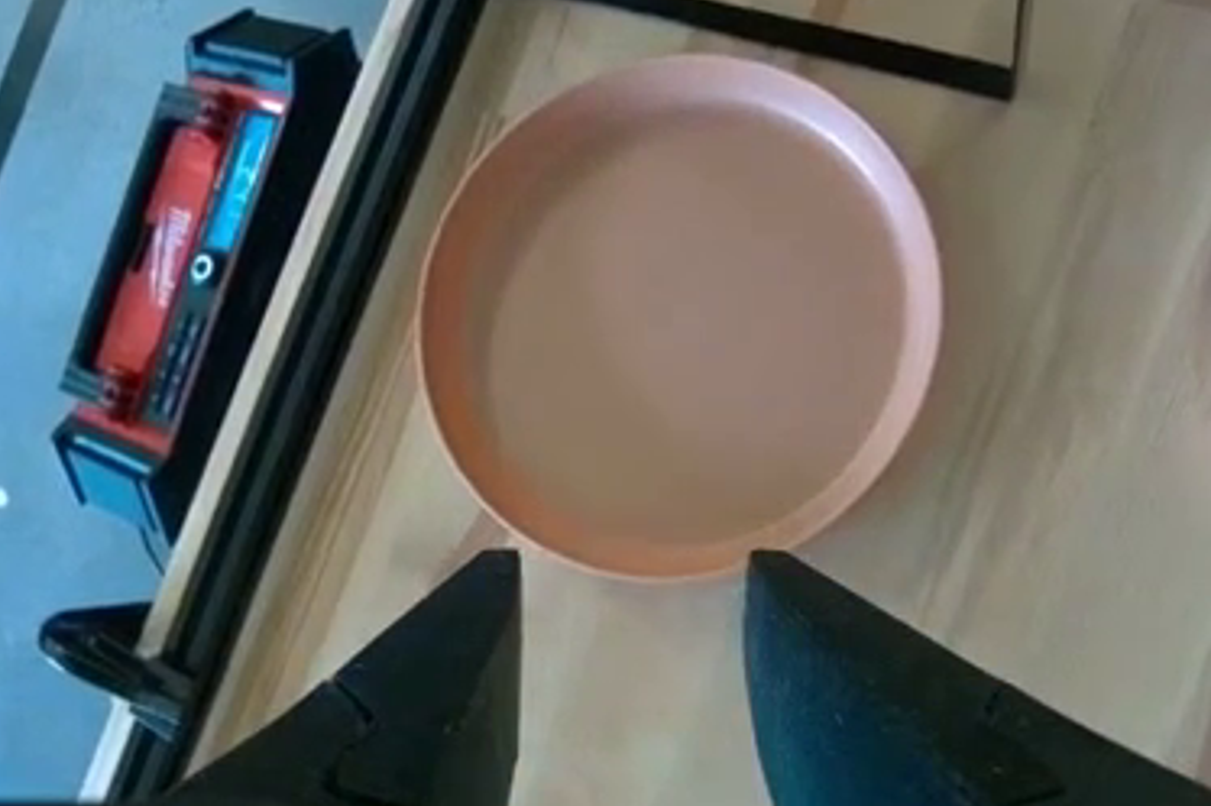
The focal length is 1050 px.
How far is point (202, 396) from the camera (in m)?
1.036
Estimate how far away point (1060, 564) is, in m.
0.330
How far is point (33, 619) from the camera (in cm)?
158.9
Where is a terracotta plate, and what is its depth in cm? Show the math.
Position in the image: (678, 325)
Edge pixels: (445, 435), (917, 199)
Size in the image = sqrt((917 - 445)^2 + (435 - 199)^2) = 528 px
Physical size: about 18.6 cm
Depth = focal length * physical size / size in the image = 1050 * 18.6 / 528 = 37.0 cm
